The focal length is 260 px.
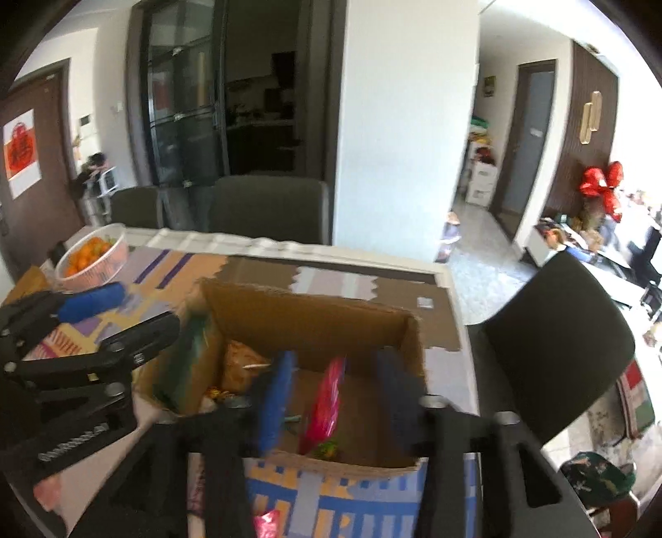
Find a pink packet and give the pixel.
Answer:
(325, 406)

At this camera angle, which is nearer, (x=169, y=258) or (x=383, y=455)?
(x=383, y=455)

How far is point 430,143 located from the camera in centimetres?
101.6

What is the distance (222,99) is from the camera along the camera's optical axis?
1.099 m

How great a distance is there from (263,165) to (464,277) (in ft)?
9.364

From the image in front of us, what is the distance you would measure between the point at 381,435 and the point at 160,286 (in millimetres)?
511

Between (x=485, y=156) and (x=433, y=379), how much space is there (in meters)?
3.492

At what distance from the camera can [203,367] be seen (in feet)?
0.885

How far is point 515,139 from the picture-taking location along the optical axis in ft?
7.178

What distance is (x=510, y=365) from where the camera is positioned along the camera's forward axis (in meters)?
0.561

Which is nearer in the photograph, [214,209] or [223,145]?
[214,209]

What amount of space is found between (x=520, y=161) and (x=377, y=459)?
3525 mm

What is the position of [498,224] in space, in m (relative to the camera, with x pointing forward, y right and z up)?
(2.636, 2.028, 0.747)

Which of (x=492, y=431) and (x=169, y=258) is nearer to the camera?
(x=492, y=431)

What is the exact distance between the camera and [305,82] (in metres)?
1.109

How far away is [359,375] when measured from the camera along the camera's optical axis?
1.079ft

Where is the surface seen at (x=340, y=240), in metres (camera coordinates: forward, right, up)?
(1.460, 0.034, 0.257)

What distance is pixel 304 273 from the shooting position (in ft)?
1.701
